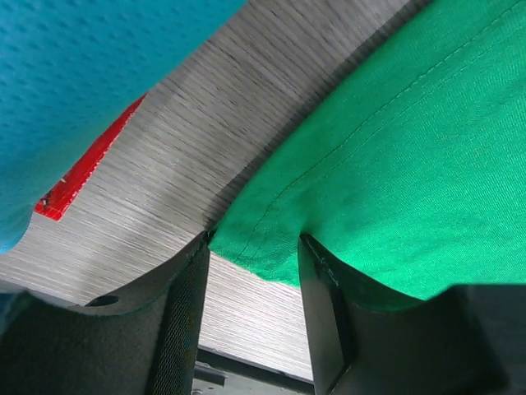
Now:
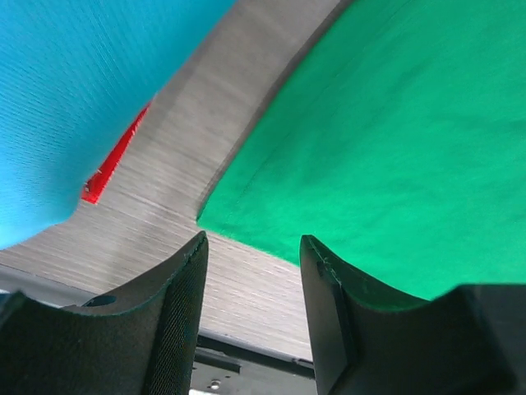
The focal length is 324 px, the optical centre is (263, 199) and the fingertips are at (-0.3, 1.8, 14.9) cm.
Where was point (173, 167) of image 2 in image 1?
[172, 169]
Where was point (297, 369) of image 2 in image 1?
[286, 383]
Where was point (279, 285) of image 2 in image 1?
[283, 308]
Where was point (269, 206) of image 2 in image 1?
[294, 230]
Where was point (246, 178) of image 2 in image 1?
[271, 197]
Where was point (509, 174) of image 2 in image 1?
out of view
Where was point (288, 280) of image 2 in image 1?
[295, 303]
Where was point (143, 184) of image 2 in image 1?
[130, 187]
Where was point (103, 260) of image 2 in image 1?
[74, 267]
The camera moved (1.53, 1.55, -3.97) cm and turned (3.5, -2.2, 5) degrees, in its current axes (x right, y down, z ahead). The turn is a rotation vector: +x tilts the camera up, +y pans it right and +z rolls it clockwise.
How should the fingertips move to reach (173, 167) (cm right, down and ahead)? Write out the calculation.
Match in image 1: (172, 169)
Lens distortion: small
Corrected for the turn = (172, 169) rotated by (-3.5, 2.2, -5) degrees = (184, 196)
Shift in y = 196 - 167 = 29 px
Pixels from centre = 196 - 199 = -3 px
Depth = (focal length * move down - pixels from centre * move ahead) / shift = (324 * 1.55 - (-3) * (-3.97)) / 29 = (502.2 - 11.91) / 29 = 490.29 / 29 = 16.9 cm
Right of the camera = (x - centre x) * depth / focal length = (173 - 263) * 16.9 / 324 = -4.7 cm
Down from the camera = (y - centre y) * depth / focal length = (167 - 199) * 16.9 / 324 = -1.7 cm
Offset = (right, down, depth) - fingertips = (-4.7, -1.7, 16.9) - (-0.3, 1.8, 14.9) = (-4.4, -3.5, 2.0) cm
Would the fingertips close on that exact spot? no
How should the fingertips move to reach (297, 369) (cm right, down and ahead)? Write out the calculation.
Match in image 1: (286, 383)
Lens distortion: small
Corrected for the turn = (286, 383) rotated by (-3.5, 2.2, -5) degrees = (317, 408)
Shift in y = 408 - 369 = 39 px
Pixels from centre = 408 - 199 = 209 px
Depth = (focal length * move down - pixels from centre * move ahead) / shift = (324 * 1.55 - 209 * (-3.97)) / 39 = (502.2 - (-829.73)) / 39 = 1331.93 / 39 = 34.2 cm
Right of the camera ≈ 3.6 cm
Down from the camera ≈ 18.2 cm
Offset = (right, down, depth) - fingertips = (3.6, 18.2, 34.2) - (-0.3, 1.8, 14.9) = (3.9, 16.4, 19.3) cm
Would the fingertips close on that exact spot? no
